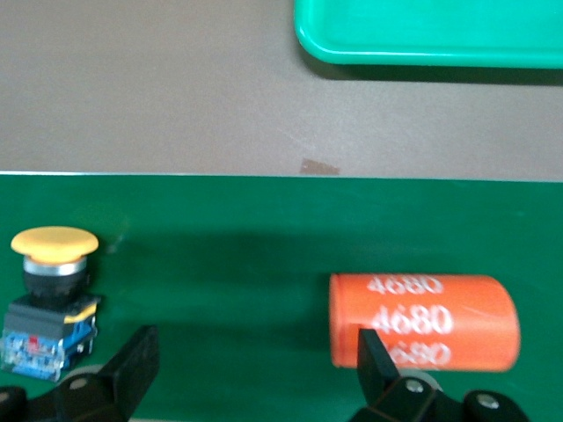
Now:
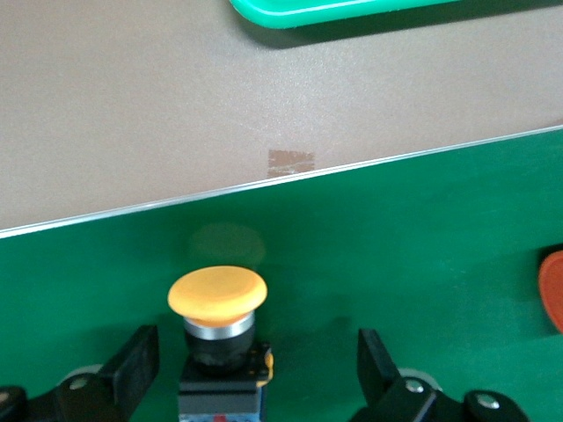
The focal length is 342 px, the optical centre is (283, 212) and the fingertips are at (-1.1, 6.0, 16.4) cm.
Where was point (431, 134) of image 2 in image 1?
[443, 171]
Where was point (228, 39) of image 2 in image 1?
[289, 64]
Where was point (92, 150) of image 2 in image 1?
[163, 130]
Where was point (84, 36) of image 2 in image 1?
[180, 43]
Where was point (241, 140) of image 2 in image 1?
[282, 145]
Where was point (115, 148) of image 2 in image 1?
[181, 132]
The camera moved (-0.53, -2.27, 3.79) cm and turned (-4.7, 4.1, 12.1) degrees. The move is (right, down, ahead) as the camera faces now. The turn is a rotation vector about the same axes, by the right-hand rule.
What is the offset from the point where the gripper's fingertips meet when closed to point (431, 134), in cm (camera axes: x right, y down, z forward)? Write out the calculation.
In image 1: (443, 171)
Lens distortion: small
Without the rotation = (443, 171) rotated by (4.7, -4.1, -12.1) degrees = (402, 114)
Shift in x = 402 - 431 = -29 px
Pixels from centre = 402 - 283 = 119 px
Depth = (focal length · move right - pixels from centre · move ahead) / shift = (342 · (-0.53) - 119 · 3.79) / (-29) = (-181.26 - 451.01) / (-29) = -632.27 / (-29) = 21.8 cm
Right of the camera = (x - centre x) · depth / focal length = (431 - 283) · 21.8 / 342 = 9.4 cm
Down from the camera = (y - centre y) · depth / focal length = (134 - 212) · 21.8 / 342 = -5.0 cm
Offset = (right, down, depth) - fingertips = (9.4, -5.0, 21.8) - (-1.1, 6.0, 16.4) = (10.5, -11.0, 5.4) cm
Between the fingers? no
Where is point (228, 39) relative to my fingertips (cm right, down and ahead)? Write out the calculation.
In image 1: (289, 64)
Lens distortion: small
Without the rotation = (289, 64) rotated by (4.7, -4.1, -12.1) degrees = (229, 34)
Shift in y = 34 - 39 = -5 px, too small to triangulate
Depth ≈ 20.3 cm
Right of the camera = (x - centre x) · depth / focal length = (228 - 283) · 20.3 / 342 = -3.3 cm
Down from the camera = (y - centre y) · depth / focal length = (39 - 212) · 20.3 / 342 = -10.3 cm
Offset = (right, down, depth) - fingertips = (-3.3, -10.3, 20.3) - (-1.1, 6.0, 16.4) = (-2.2, -16.3, 3.9) cm
Between the fingers? no
